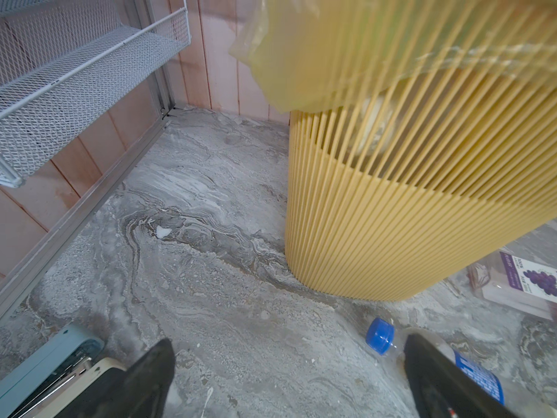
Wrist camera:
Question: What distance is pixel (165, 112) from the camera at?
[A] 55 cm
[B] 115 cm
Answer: [A] 55 cm

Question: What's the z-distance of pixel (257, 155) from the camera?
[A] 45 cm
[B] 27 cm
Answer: [A] 45 cm

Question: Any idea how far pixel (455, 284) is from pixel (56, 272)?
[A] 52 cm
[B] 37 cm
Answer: [A] 52 cm

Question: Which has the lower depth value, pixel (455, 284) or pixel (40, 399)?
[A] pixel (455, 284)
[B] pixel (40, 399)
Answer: [B] pixel (40, 399)

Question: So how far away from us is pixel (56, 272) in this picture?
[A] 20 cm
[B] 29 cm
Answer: [B] 29 cm

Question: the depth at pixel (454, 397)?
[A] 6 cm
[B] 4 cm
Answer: [A] 6 cm

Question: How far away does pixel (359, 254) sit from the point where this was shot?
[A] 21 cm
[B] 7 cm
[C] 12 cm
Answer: [A] 21 cm

